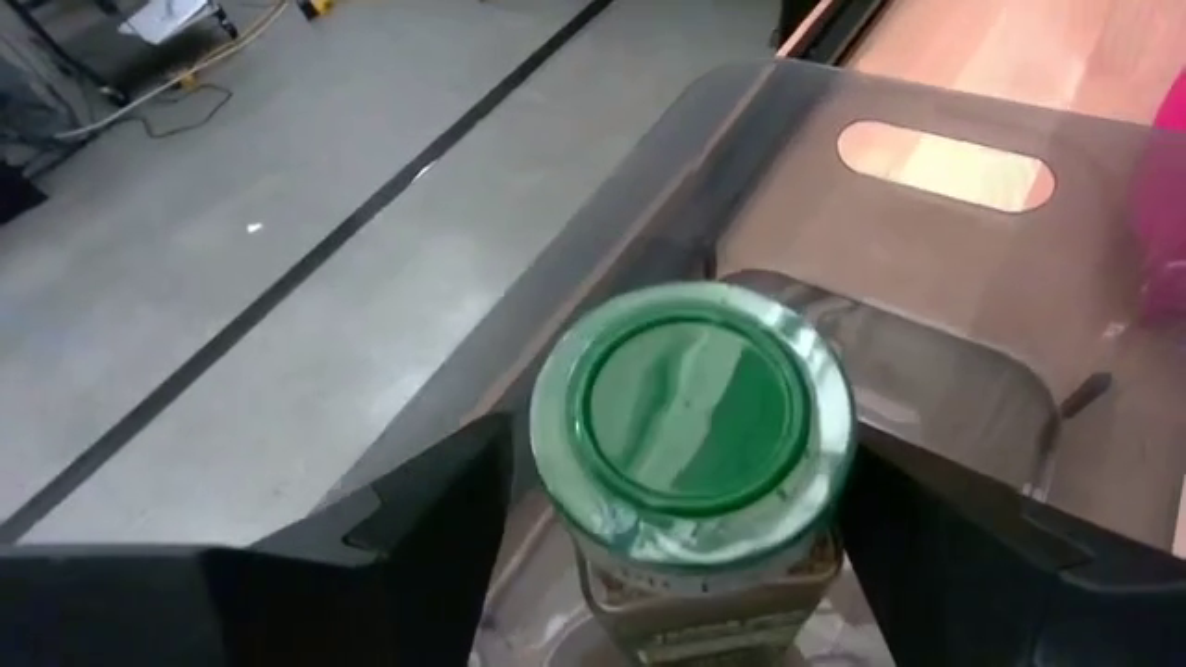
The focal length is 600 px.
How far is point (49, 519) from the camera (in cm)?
128.3
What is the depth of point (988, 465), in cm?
18.4
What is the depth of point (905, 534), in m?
0.080
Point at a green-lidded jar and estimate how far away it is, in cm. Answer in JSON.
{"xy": [693, 451], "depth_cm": 8.4}
